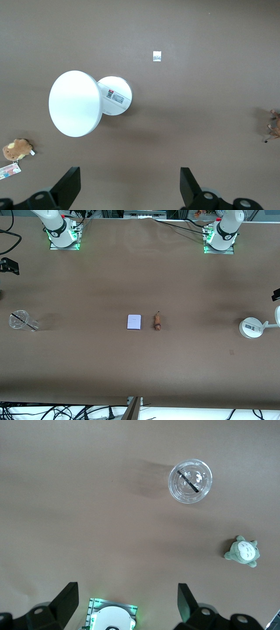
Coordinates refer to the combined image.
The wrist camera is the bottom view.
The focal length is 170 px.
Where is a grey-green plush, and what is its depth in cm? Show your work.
Location: (242, 552)
Opposite edges: (230, 546), (259, 556)
Size in the image = sqrt((259 - 230)^2 + (556 - 546)^2) = 31 px
Actual size: about 10.0 cm
Distance from the camera = focal length * actual size / size in the image = 170 * 10.0 / 31 = 54.8 cm
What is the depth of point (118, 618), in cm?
64.0
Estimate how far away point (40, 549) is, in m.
0.594
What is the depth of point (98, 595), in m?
0.670
